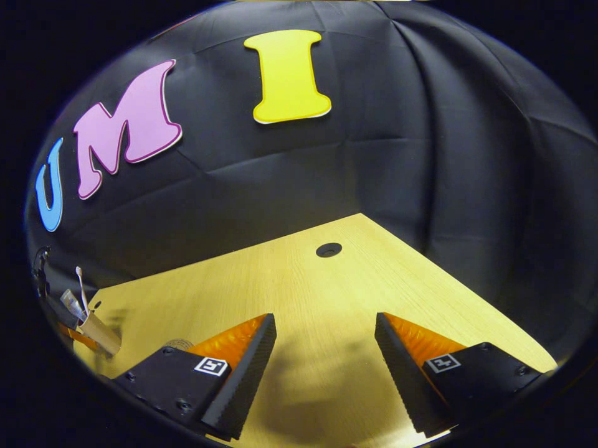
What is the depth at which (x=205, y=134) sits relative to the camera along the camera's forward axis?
0.34m

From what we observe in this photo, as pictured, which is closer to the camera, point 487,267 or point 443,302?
point 443,302

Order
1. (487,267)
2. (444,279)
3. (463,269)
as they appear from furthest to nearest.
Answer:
(463,269)
(487,267)
(444,279)

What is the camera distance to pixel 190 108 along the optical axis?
304 millimetres

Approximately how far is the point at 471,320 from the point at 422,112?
51.6 cm

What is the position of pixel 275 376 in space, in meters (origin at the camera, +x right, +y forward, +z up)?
(-0.031, 0.157, -0.186)

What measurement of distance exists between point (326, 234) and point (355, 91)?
0.39 metres

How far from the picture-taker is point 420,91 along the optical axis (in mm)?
334

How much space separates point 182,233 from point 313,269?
33.5cm

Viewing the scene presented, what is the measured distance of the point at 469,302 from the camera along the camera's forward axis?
0.17 meters

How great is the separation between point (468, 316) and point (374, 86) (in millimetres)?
540

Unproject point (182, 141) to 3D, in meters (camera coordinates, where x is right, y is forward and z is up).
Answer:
(-0.247, 0.335, 0.195)

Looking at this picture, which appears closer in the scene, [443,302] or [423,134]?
[443,302]

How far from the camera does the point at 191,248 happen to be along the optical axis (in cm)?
46.5

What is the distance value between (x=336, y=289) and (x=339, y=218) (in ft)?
0.90

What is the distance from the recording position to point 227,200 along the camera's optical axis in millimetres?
426

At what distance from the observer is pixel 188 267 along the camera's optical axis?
469 millimetres

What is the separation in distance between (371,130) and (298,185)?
0.761ft

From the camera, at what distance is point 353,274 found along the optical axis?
0.991 ft

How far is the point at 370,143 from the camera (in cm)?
42.3

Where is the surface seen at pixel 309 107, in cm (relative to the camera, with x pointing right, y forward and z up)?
(1.6, 36.0, 27.9)

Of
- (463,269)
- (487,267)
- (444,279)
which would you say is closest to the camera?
(444,279)

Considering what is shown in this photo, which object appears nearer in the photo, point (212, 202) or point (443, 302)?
point (443, 302)
